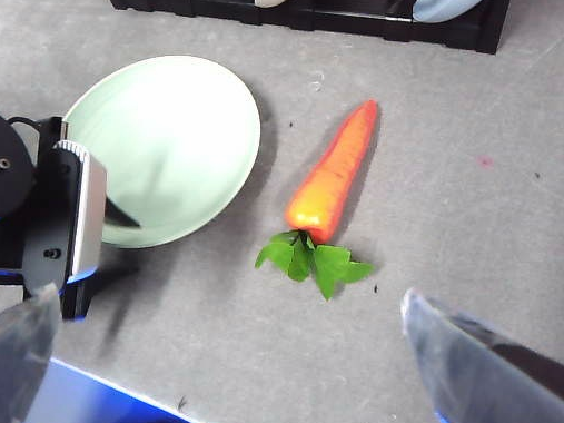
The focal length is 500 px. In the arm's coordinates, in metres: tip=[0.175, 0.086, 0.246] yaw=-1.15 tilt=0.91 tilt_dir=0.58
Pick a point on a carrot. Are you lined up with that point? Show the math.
Carrot: at (333, 169)
Where the gripper would land, going straight down: (302, 420)
Error right in the image ≈ 0.037 m
Error up in the image ≈ 0.172 m
Image right, in the arm's axes = (cos(yaw), sin(yaw)) = (cos(-1.15), sin(-1.15)) = (0.408, -0.913)
Image up, in the arm's axes = (-sin(yaw), cos(yaw)) = (0.913, 0.408)
Move = error right × image right + error up × image up = 0.037 × (0.408, -0.913) + 0.172 × (0.913, 0.408) = (0.172, 0.036) m
Target = tip + move = (0.175, 0.086) + (0.172, 0.036) = (0.347, 0.122) m
Length of the move = √(0.172² + 0.036²) = 0.176 m
Lined up (within 0.02 m)? 0.176 ≥ 0.02, so no
